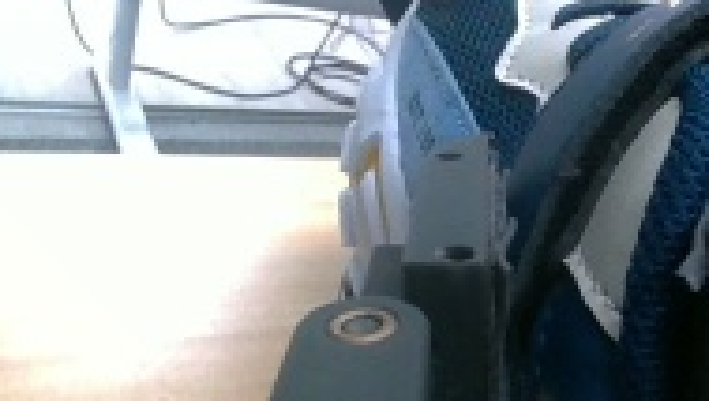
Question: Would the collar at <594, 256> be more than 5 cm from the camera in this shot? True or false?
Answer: true

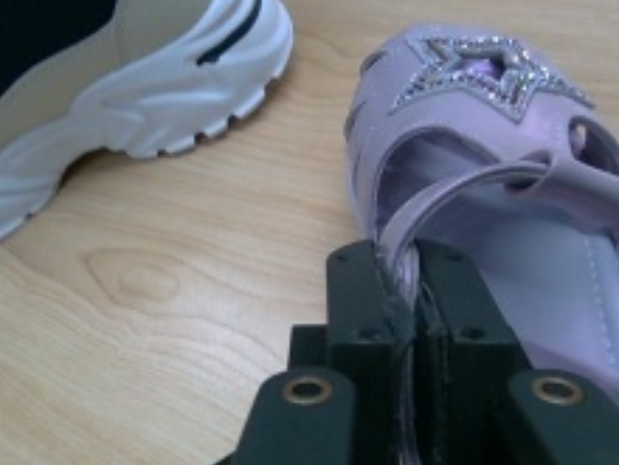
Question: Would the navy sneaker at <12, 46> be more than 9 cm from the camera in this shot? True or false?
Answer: true

